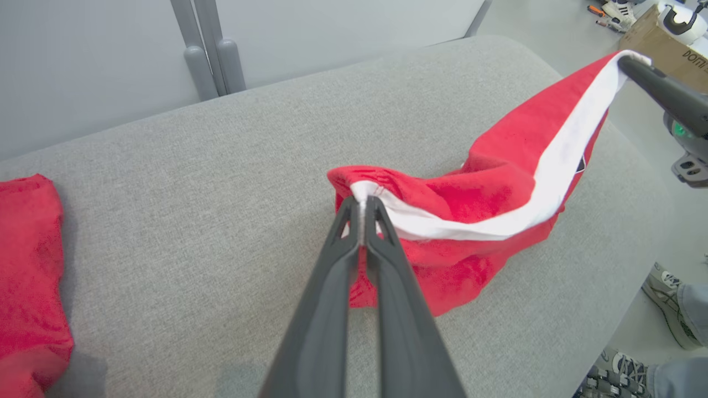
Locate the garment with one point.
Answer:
(475, 188)

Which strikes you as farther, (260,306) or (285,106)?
(285,106)

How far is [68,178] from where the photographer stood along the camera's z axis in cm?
25.2

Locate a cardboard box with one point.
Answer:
(659, 39)

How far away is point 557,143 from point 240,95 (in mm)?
357

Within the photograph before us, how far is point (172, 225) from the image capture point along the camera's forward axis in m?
0.246

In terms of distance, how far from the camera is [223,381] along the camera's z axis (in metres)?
0.201

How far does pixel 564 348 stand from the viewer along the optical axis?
28.3 cm

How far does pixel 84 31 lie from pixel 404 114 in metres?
0.537

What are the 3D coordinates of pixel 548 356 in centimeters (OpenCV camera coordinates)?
(20.3, 17.4, 27.4)

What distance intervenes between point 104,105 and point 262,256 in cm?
55.0

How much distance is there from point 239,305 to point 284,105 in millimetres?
246

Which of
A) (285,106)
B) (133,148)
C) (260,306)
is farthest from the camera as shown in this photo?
(285,106)

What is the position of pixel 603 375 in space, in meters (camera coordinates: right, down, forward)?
(0.473, 0.353, 0.487)

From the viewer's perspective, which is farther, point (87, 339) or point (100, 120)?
point (100, 120)

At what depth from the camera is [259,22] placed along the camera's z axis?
582 millimetres

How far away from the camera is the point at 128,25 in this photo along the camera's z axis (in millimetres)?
447

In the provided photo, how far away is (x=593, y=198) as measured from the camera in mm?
392

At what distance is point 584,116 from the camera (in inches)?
7.02
